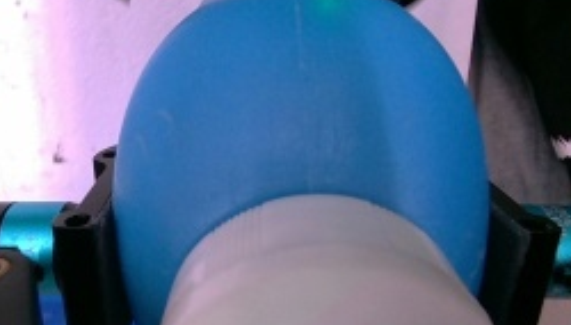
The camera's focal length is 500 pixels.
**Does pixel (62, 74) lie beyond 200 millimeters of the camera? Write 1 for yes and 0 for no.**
1

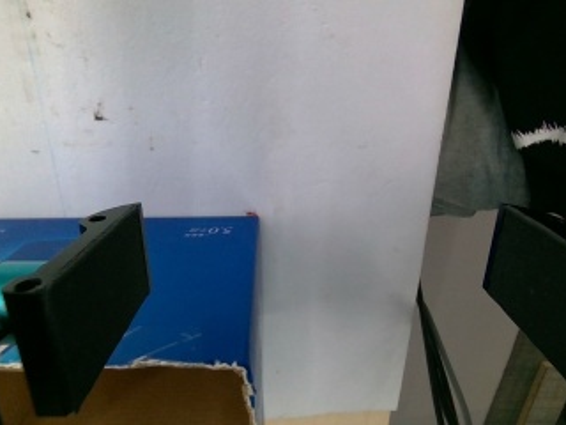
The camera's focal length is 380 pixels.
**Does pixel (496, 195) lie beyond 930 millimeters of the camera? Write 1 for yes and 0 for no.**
0

